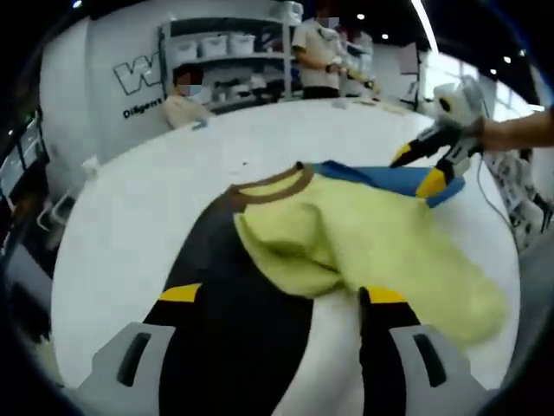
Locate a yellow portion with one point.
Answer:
(303, 247)

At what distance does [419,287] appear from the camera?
123mm

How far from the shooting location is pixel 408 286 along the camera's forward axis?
12.8 centimetres
